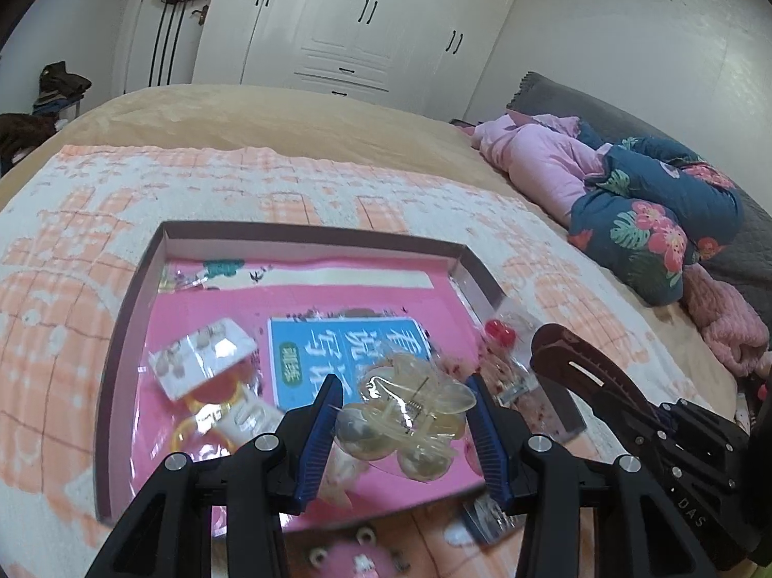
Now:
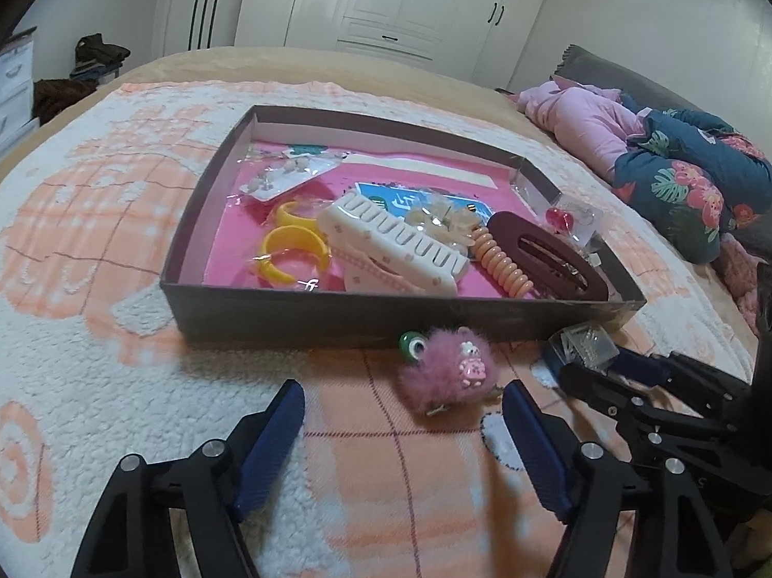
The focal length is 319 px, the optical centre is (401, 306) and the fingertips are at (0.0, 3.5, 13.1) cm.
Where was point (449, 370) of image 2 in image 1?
out of view
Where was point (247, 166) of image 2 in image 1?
[160, 301]
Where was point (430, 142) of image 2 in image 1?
[359, 244]
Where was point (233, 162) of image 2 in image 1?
[143, 309]
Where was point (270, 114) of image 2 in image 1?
[181, 229]
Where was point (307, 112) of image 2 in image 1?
[217, 225]
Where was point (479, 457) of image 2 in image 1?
out of view
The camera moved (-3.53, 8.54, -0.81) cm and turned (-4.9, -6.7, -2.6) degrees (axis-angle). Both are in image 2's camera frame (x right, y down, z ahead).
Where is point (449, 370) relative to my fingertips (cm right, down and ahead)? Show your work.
In image 1: out of view, so can't triangulate
Depth ≈ 11.6 cm
Right of the camera = (x - centre x) · depth / focal length = (449 - 401) · 11.6 / 319 = 1.7 cm
Down from the camera = (y - centre y) · depth / focal length = (370 - 306) · 11.6 / 319 = 2.3 cm
Offset = (right, down, depth) - fingertips = (1.7, 2.3, 11.6) - (0.0, 3.5, 13.1) = (1.7, -1.2, -1.5) cm
Would closing now pinch that exact spot? maybe
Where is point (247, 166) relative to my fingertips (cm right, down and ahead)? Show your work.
In image 1: (160, 301)
Lens distortion: too large to triangulate
Depth ≈ 21.7 cm
Right of the camera ≈ -12.5 cm
Down from the camera ≈ -11.3 cm
Offset = (right, down, depth) - fingertips = (-12.5, -11.3, 21.7) - (0.0, 3.5, 13.1) = (-12.5, -14.8, 8.6) cm
Would closing now pinch that exact spot? no
